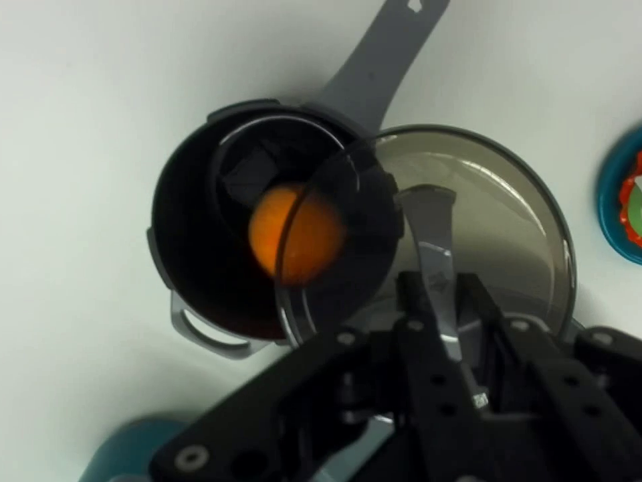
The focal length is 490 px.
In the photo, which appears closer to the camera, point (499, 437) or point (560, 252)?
point (499, 437)

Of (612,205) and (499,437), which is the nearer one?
(499,437)

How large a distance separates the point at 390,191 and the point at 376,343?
73mm

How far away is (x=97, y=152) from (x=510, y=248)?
0.24 m

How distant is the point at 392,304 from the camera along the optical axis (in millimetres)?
180

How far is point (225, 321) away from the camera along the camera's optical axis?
0.25 m

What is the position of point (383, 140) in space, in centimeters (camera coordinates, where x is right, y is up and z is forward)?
(2.3, 3.7, 18.1)

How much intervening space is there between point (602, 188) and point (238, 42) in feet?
0.78

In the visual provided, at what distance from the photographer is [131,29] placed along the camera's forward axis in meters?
0.27

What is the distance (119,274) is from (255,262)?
9.6 centimetres

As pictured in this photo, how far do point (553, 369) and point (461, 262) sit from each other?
8.3 centimetres

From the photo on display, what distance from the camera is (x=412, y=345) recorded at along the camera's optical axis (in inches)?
4.54

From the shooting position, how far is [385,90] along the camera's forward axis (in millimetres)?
287

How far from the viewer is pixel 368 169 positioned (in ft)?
0.60

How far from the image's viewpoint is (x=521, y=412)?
10.5 centimetres

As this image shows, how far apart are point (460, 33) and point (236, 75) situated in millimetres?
130

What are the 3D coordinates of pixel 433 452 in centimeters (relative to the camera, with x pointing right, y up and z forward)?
(1.7, -3.3, 7.6)

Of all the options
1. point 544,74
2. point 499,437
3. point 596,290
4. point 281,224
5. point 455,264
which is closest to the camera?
point 499,437

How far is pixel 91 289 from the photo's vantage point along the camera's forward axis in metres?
0.33

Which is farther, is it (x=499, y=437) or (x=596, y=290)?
(x=596, y=290)

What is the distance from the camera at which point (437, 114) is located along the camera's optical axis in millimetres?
293

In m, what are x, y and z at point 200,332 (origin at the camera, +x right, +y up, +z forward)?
(-0.062, -0.047, 0.257)

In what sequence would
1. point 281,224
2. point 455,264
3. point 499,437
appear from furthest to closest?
point 281,224
point 455,264
point 499,437
